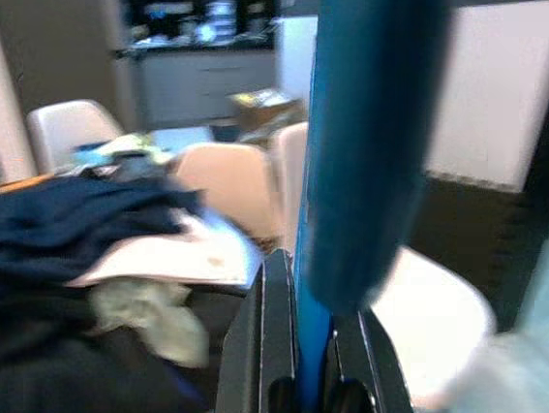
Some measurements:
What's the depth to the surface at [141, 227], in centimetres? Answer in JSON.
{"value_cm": 43.2}
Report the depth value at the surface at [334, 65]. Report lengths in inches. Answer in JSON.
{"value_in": 2.0}
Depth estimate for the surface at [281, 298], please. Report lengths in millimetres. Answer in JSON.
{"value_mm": 82}
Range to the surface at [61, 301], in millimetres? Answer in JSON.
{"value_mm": 336}
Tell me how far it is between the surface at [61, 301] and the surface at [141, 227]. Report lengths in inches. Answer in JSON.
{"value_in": 4.7}
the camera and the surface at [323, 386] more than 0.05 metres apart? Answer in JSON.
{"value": true}
